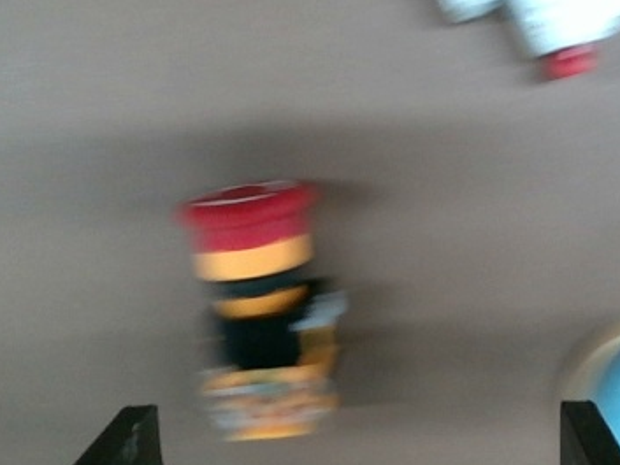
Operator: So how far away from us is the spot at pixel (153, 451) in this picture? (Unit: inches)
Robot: 6.2in
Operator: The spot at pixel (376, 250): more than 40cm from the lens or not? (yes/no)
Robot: No
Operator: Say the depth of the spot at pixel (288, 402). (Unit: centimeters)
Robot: 21.8cm
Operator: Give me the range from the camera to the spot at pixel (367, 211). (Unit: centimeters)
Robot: 22.9cm
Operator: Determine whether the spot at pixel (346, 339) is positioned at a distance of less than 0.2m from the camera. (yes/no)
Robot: No
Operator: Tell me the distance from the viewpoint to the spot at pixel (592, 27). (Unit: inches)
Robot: 6.7in
